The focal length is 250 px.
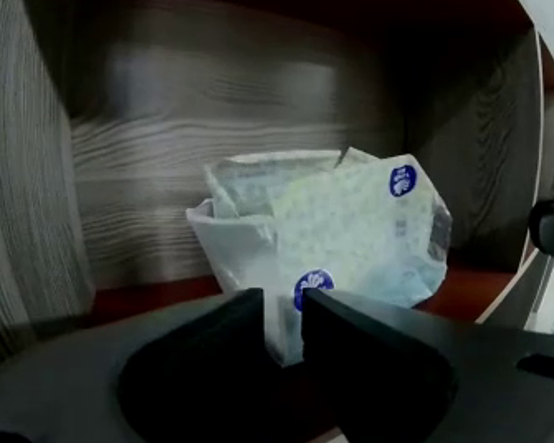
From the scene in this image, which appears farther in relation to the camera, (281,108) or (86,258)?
(281,108)

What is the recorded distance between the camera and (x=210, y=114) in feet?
0.485

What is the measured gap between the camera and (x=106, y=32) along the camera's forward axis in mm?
103

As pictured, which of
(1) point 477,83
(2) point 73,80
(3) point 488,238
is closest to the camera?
(2) point 73,80

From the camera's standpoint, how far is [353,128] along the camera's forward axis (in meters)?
0.202

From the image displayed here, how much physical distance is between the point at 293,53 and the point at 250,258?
0.148m

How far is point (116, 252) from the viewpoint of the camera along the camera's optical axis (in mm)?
149

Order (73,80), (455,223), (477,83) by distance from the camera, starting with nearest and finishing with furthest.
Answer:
(73,80)
(477,83)
(455,223)

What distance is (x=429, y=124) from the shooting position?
0.685ft

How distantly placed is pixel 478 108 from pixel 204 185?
0.754 ft

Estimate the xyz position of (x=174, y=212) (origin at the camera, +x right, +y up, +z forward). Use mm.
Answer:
(-67, 5, 158)

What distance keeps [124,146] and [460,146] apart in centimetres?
26.3

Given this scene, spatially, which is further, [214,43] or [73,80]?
[214,43]

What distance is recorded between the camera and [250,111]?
0.520ft

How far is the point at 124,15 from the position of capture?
10.3cm

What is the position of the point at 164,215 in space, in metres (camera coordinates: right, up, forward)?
(-0.073, 0.002, 0.156)

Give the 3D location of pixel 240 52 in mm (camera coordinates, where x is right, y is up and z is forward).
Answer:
(-25, 112, 141)

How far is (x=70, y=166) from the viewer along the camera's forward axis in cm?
11.7

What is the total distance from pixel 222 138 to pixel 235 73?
0.045m

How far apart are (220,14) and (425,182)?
177 millimetres

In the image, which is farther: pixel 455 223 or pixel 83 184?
pixel 455 223

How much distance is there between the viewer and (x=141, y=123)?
0.430 ft

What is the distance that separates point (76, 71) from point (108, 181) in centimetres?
6.7
